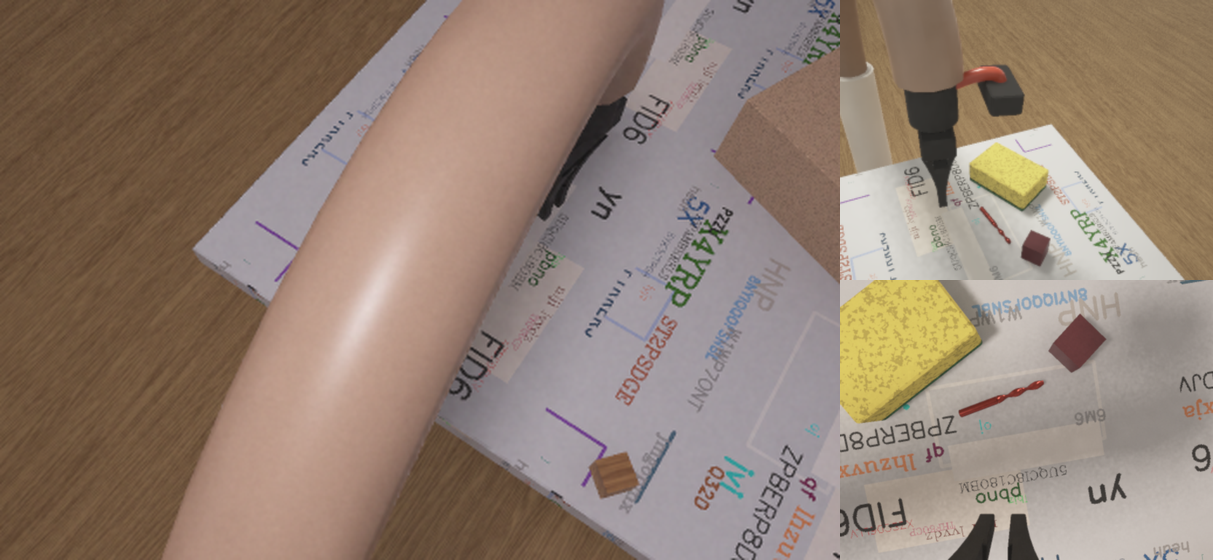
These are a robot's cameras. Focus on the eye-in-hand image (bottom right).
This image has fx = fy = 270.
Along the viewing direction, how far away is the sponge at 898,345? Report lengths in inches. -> 7.3 inches
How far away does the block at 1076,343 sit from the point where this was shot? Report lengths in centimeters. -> 19.8 centimeters
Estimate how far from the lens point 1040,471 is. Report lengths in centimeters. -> 23.4 centimeters
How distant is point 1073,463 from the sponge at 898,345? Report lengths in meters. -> 0.167 meters
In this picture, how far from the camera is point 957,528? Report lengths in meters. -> 0.234 meters
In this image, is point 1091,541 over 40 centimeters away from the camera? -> No
